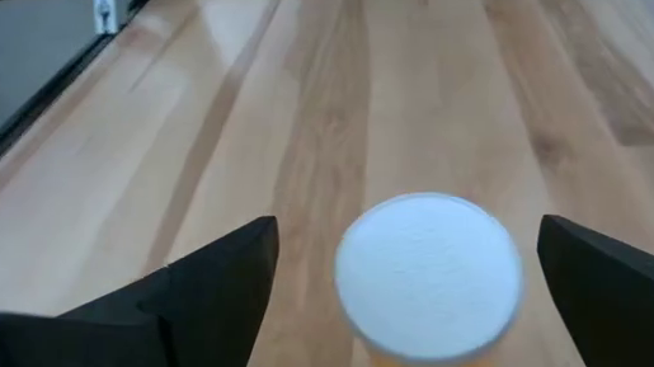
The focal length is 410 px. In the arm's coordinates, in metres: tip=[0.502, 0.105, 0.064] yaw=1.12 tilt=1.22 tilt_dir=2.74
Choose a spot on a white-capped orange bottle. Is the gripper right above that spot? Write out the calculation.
White-capped orange bottle: at (427, 257)
Going straight down, the gripper lands at: (412, 232)
Error right in the image ≈ 0.003 m
Error up in the image ≈ -0.009 m
Image right, in the arm's axes = (cos(yaw), sin(yaw)) = (cos(1.12), sin(1.12)) = (0.436, 0.900)
Image up, in the arm's axes = (-sin(yaw), cos(yaw)) = (-0.900, 0.436)
Move = error right × image right + error up × image up = 0.003 × (0.436, 0.900) + (-0.009) × (-0.900, 0.436) = (0.009, -0.001) m
Goal = tip + move = (0.502, 0.105) + (0.009, -0.001) = (0.511, 0.104) m
Length of the move = √(0.009² + (-0.001)²) = 0.009 m
Lined up (within 0.02 m)? 0.009 < 0.02, so yes
